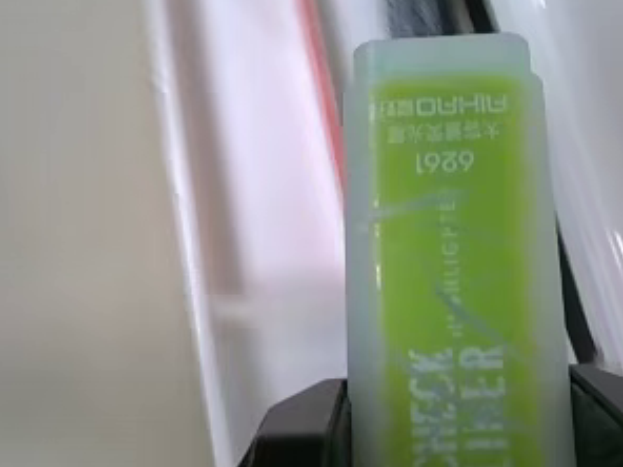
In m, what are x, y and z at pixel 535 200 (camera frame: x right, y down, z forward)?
(0.026, -0.004, 0.095)

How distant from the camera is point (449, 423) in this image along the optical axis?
8.3 centimetres

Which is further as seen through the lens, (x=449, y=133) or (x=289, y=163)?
(x=289, y=163)

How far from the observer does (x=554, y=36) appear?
234 mm

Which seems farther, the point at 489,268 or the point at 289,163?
the point at 289,163

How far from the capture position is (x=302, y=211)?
0.216m

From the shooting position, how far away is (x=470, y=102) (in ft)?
0.330

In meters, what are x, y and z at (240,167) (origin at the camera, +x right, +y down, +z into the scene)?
(-0.018, -0.017, 0.221)

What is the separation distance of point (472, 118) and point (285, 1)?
157 millimetres

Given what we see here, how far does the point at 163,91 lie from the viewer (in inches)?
9.05

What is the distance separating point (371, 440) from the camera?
0.277 ft

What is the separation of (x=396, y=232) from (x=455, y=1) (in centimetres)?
14.4

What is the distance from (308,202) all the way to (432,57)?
4.53 inches

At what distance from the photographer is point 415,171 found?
0.098 metres

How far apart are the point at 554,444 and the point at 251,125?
159mm

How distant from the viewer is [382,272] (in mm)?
92

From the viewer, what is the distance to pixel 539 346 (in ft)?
0.283

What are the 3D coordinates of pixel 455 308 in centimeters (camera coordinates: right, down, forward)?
(1.6, 0.8, 8.9)

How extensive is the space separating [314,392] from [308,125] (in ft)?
0.470
